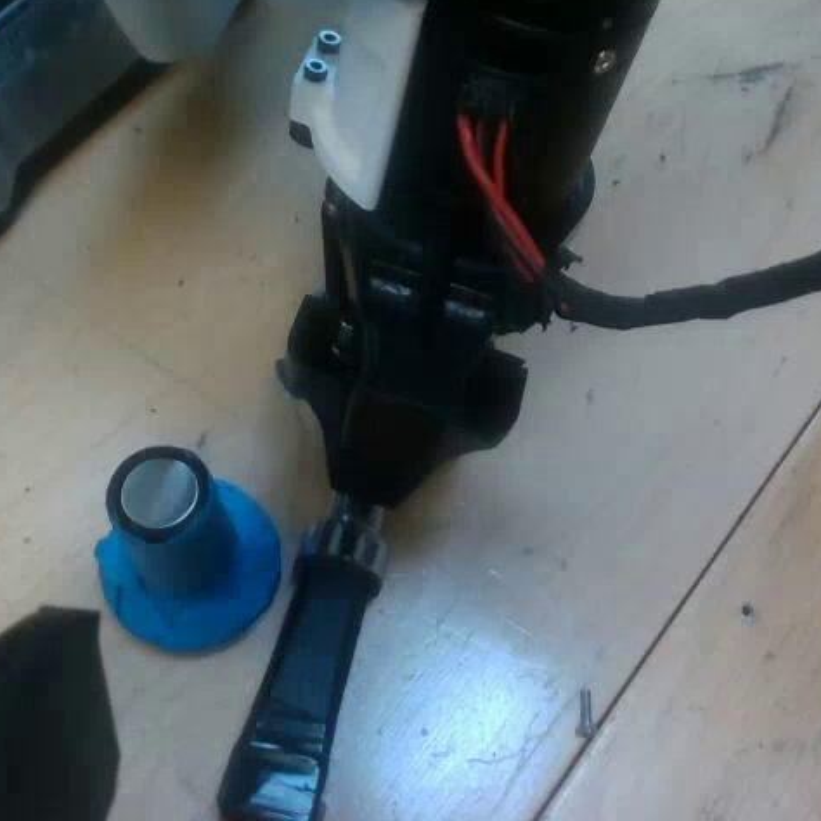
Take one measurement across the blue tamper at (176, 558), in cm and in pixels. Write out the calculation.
Real size ≈ 5.0 cm
Opposite edges: (124, 628), (233, 484)
Size in pixels = √((233 - 124)² + (628 - 484)²) = 181 px
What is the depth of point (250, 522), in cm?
30.2
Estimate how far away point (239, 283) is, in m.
0.349
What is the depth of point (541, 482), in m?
0.333
